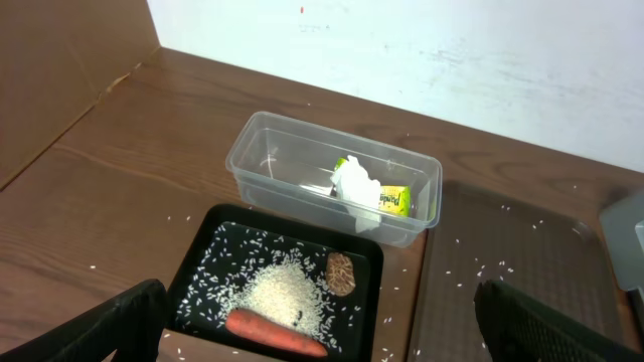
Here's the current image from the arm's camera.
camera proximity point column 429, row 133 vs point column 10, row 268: Point column 10, row 268
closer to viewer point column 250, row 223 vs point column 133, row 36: Point column 250, row 223
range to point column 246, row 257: 48.8 cm
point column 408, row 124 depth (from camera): 70.8 cm
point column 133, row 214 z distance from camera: 51.6 cm
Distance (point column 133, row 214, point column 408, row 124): 55.0 cm
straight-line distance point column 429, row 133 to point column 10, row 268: 74.0 cm
